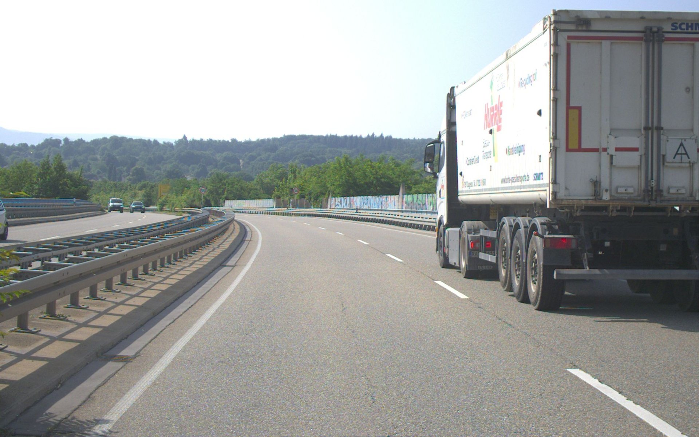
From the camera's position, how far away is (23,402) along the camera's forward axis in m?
8.75

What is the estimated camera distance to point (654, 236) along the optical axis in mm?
15244

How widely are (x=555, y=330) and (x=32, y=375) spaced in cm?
674

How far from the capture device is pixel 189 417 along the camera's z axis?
8.74 meters

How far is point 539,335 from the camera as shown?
1399 centimetres

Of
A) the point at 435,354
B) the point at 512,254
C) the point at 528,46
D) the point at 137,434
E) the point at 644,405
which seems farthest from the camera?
the point at 512,254

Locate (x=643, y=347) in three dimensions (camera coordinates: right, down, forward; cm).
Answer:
(307, 137, 1292)

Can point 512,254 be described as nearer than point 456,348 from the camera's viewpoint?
No

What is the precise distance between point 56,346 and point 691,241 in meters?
7.84

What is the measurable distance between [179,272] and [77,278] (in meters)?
10.2

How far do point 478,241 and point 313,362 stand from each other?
39.9 feet

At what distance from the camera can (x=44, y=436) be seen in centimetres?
806

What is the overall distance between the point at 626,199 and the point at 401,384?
17.7 feet

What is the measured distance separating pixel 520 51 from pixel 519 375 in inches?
346

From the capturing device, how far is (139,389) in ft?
32.5

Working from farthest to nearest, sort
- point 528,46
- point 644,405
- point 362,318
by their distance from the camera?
point 528,46
point 362,318
point 644,405

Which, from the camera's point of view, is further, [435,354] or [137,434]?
[435,354]

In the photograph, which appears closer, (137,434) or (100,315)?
(137,434)

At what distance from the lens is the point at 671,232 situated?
15221 mm

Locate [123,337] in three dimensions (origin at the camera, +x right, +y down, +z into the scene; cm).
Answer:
(-229, 126, 1280)

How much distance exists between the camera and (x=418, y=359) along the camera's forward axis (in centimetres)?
1177

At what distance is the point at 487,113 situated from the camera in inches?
884

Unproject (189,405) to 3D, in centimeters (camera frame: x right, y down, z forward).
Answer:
(-115, 139, 912)
